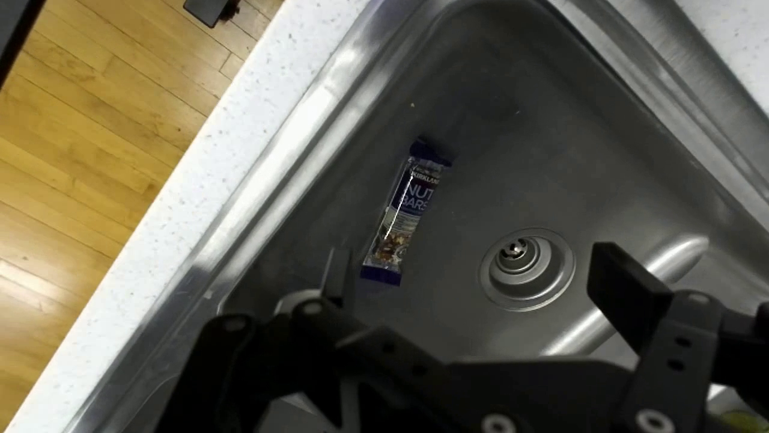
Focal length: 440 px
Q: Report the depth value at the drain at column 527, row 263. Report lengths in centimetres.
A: 53.9 cm.
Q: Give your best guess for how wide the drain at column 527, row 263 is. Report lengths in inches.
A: 4.4 in.
